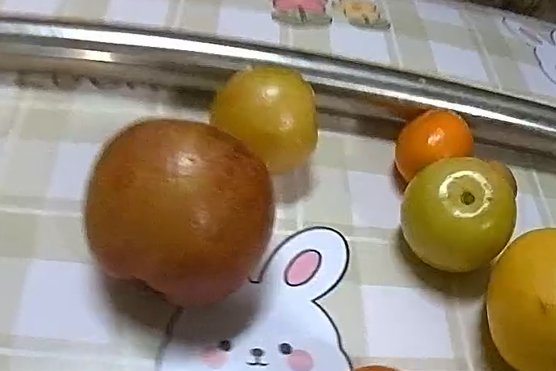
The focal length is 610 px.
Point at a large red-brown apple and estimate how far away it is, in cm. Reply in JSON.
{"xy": [180, 212], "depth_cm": 17.7}
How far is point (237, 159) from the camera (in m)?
0.189
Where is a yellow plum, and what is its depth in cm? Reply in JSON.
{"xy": [265, 116], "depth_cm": 23.0}
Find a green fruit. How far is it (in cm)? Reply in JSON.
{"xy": [459, 213], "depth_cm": 23.2}
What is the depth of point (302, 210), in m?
0.256
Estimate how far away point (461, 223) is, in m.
0.232
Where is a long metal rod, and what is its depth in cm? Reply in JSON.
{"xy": [341, 77], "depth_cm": 27.7}
